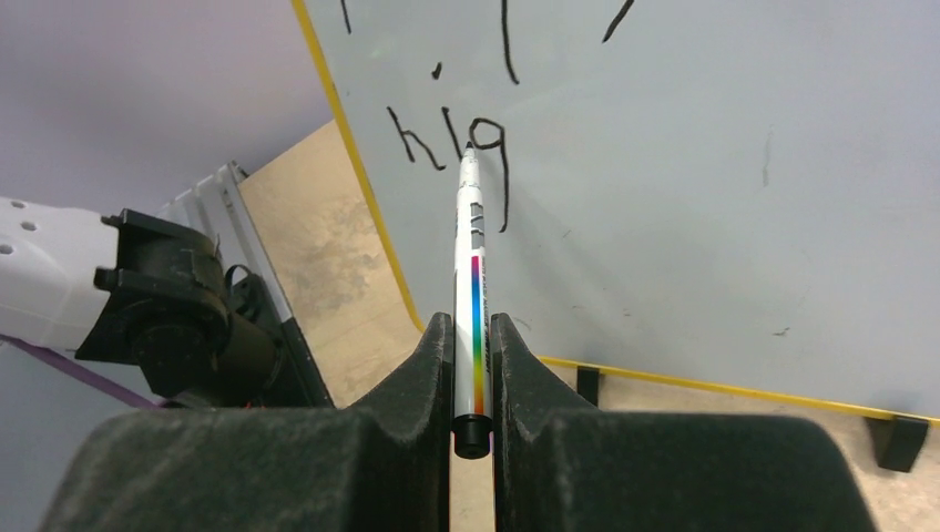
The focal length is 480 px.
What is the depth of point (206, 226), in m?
0.527
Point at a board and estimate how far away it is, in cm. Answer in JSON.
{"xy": [706, 133], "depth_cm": 18.7}
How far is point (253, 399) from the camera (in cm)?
35.8
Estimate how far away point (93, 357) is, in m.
0.271
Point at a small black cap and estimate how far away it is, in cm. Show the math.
Position in the image: (471, 426)
Edges: (472, 415), (472, 459)
Span in the image = 459 - 415 = 44 px
True span ~ 1.0 cm
Depth = focal length * true span / span in the image = 480 * 1.0 / 44 = 10.9 cm
